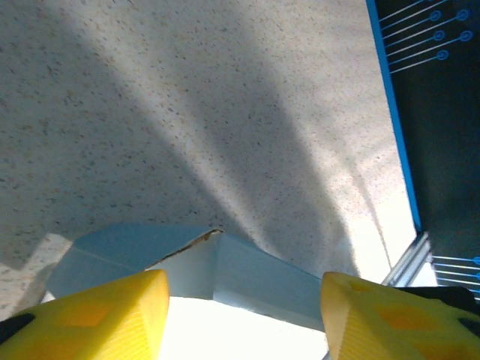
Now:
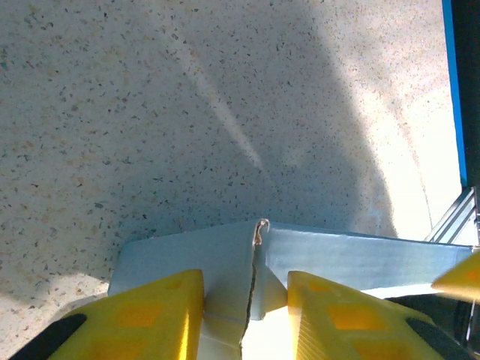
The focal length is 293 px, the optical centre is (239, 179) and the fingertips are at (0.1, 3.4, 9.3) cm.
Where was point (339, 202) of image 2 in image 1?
[304, 243]
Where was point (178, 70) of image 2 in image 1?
[171, 134]
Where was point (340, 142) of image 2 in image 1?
[303, 191]
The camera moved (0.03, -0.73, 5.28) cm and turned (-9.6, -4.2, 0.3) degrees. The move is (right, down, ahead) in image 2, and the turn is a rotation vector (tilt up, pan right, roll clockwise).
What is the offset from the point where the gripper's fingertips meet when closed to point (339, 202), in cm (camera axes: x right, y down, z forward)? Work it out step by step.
Match in image 1: (304, 243)
Lens distortion: small
Corrected for the turn = (304, 243) rotated by (9.6, 4.2, -0.3) degrees = (325, 193)
Parallax in x = 325 − 339 = -14 px
Pixels from centre = 325 − 239 = 86 px
Depth = (focal length × move right − pixels from centre × move ahead) / parallax = (293 × 0.03 − 86 × 5.28) / (-14) = (8.79 − 454.08) / (-14) = -445.29 / (-14) = 31.8 cm
Right of the camera = (x − centre x) × depth / focal length = (339 − 239) × 31.8 / 293 = 10.9 cm
Down from the camera = (y − centre y) × depth / focal length = (202 − 179) × 31.8 / 293 = 2.5 cm
Offset = (right, down, depth) − fingertips = (10.9, 2.5, 31.8) − (0.1, 3.4, 9.3) = (10.8, -0.9, 22.5) cm
Between the fingers? no
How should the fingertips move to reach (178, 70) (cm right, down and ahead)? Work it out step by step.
Match in image 1: (171, 134)
Lens distortion: small
Corrected for the turn = (171, 134) rotated by (9.6, 4.2, -0.3) degrees = (191, 83)
Parallax in x = 191 − 178 = 13 px
Pixels from centre = 191 − 239 = -48 px
Depth = (focal length × move right − pixels from centre × move ahead) / parallax = (293 × 0.03 − (-48) × 5.28) / 13 = (8.79 − (-253.44)) / 13 = 262.23 / 13 = 20.2 cm
Right of the camera = (x − centre x) × depth / focal length = (178 − 239) × 20.2 / 293 = -4.2 cm
Down from the camera = (y − centre y) × depth / focal length = (70 − 179) × 20.2 / 293 = -7.5 cm
Offset = (right, down, depth) − fingertips = (-4.2, -7.5, 20.2) − (0.1, 3.4, 9.3) = (-4.3, -10.9, 10.9) cm
Between the fingers? no
